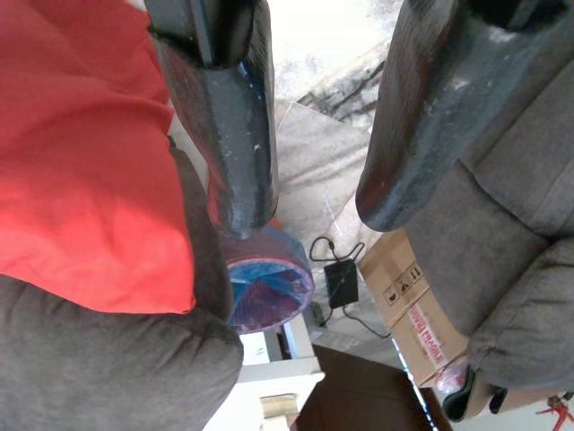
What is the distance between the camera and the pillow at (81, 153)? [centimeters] The camera is 28.9 cm from the pillow at (81, 153).
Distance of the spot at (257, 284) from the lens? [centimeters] Somewhere near 86.2 cm.
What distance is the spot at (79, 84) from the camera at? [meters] Depth: 0.337 m.
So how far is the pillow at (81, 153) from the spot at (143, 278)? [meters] They're about 0.116 m apart.
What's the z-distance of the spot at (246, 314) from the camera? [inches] Estimated at 33.6 in.
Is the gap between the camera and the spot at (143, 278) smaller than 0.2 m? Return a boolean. false
